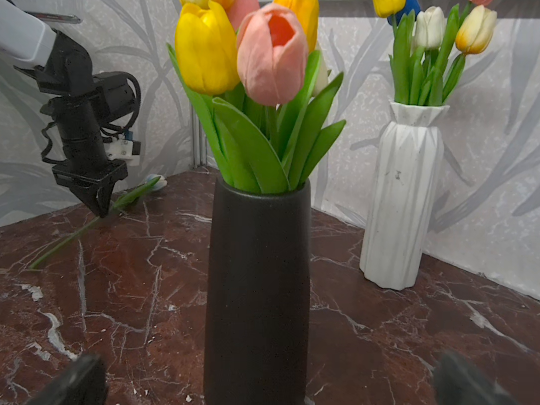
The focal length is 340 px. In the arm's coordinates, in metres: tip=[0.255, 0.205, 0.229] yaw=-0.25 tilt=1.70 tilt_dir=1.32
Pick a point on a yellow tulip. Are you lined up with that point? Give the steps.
Yellow tulip: pixel (204, 29)
Where the gripper would land if it went straight down: below the picture
Error right in the picture ≈ -0.032 m
Error up in the picture ≈ 0.110 m
Picture right, in the arm's axes = (cos(yaw), sin(yaw)) = (cos(-0.25), sin(-0.25)) = (0.969, -0.247)
Picture up, in the arm's axes = (-sin(yaw), cos(yaw)) = (0.247, 0.969)
Move = error right × picture right + error up × picture up = -0.032 × (0.969, -0.247) + 0.110 × (0.247, 0.969) = (-0.004, 0.114) m
New position = tip + move = (0.255, 0.205) + (-0.004, 0.114) = (0.251, 0.319) m
Length of the move = √((-0.004)² + 0.114²) = 0.114 m
Lined up (within 0.02 m)? 0.114 ≥ 0.02, so no
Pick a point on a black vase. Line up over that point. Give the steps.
Black vase: pixel (257, 303)
Where the gripper would land if it went straight down: below the picture
Error right in the picture ≈ -0.001 m
Error up in the picture ≈ 0.132 m
Picture right, in the arm's axes = (cos(yaw), sin(yaw)) = (cos(-0.25), sin(-0.25)) = (0.969, -0.247)
Picture up, in the arm's axes = (-sin(yaw), cos(yaw)) = (0.247, 0.969)
Move = error right × picture right + error up × picture up = -0.001 × (0.969, -0.247) + 0.132 × (0.247, 0.969) = (0.032, 0.128) m
New position = tip + move = (0.255, 0.205) + (0.032, 0.128) = (0.287, 0.333) m
Length of the move = √(0.032² + 0.128²) = 0.132 m
Already lined up (within 0.02 m)? 0.132 ≥ 0.02, so no
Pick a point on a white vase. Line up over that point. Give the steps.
White vase: pixel (410, 143)
Where the gripper would land if it went straight down: below the picture
Error right in the picture ≈ 0.183 m
Error up in the picture ≈ 0.329 m
Picture right, in the arm's axes = (cos(yaw), sin(yaw)) = (cos(-0.25), sin(-0.25)) = (0.969, -0.247)
Picture up, in the arm's axes = (-sin(yaw), cos(yaw)) = (0.247, 0.969)
Move = error right × picture right + error up × picture up = 0.183 × (0.969, -0.247) + 0.329 × (0.247, 0.969) = (0.259, 0.274) m
New position = tip + move = (0.255, 0.205) + (0.259, 0.274) = (0.514, 0.479) m
Length of the move = √(0.259² + 0.274²) = 0.377 m
Already lined up (within 0.02 m)? 0.377 ≥ 0.02, so no
